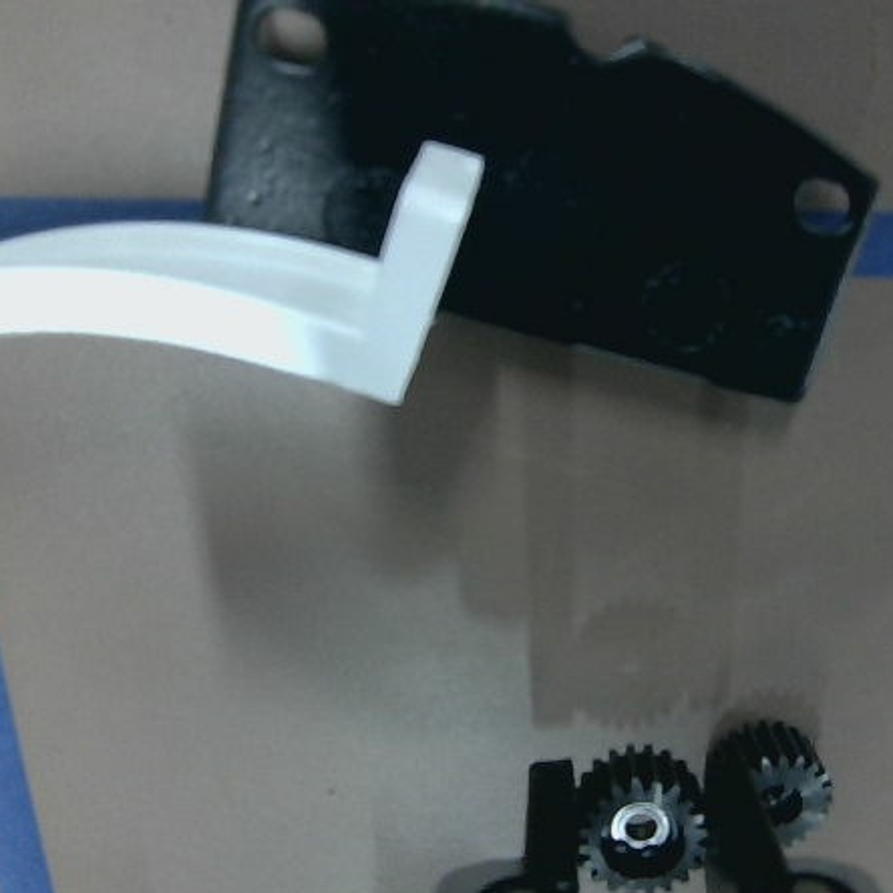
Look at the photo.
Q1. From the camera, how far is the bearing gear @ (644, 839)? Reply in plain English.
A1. The distance from the camera to the bearing gear @ (644, 839) is 6.1 inches.

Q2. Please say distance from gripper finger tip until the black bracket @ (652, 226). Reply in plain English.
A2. The gap from the gripper tips to the black bracket @ (652, 226) is around 3.9 inches.

